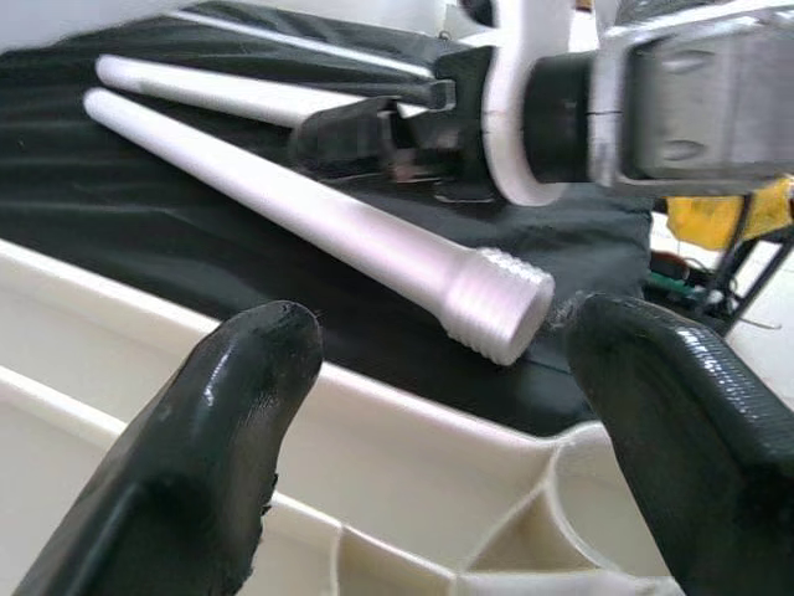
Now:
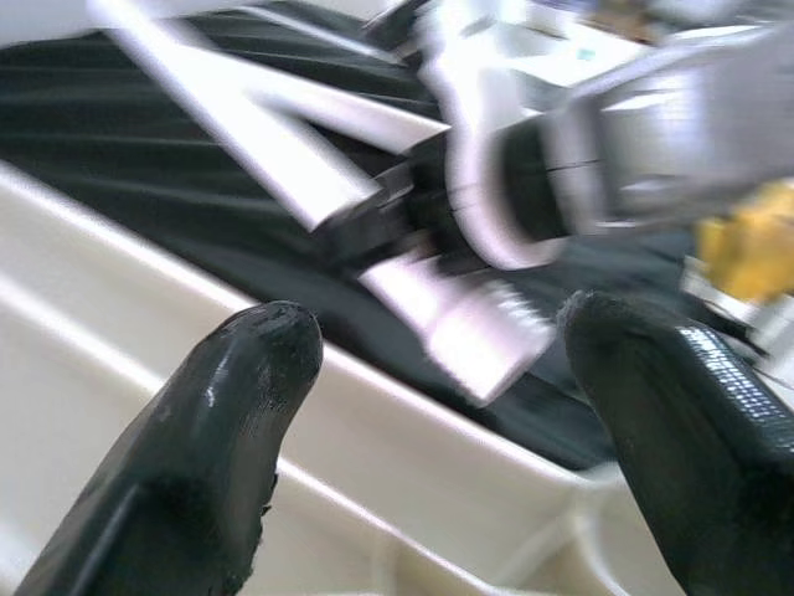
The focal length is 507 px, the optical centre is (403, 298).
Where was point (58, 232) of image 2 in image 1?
out of view
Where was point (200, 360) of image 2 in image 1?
on the gripper
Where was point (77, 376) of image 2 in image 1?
out of view
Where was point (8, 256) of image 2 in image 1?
out of view
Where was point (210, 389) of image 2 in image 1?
on the gripper
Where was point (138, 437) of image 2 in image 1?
on the gripper
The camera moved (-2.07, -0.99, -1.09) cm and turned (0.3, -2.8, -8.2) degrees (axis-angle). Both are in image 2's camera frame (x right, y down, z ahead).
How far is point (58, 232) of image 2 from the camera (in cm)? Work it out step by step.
Same point in image 1: out of view, so can't triangulate
Depth by eye ≈ 30.2 cm
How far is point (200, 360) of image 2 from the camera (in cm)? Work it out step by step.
Same point in image 1: it moves with the camera, so can't triangulate
Depth by eye ≈ 6.9 cm
